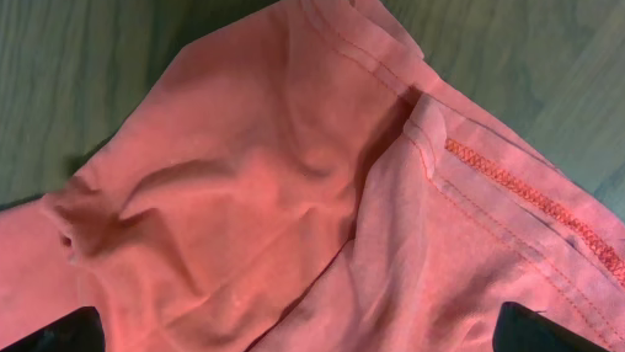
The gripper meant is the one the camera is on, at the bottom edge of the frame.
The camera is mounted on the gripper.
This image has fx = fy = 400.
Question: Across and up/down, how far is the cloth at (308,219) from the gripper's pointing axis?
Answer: You'd move 1 centimetre to the right and 3 centimetres down.

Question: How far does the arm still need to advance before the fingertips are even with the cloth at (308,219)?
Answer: Estimated 11 centimetres.

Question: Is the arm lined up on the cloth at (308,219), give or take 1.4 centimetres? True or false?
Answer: False.

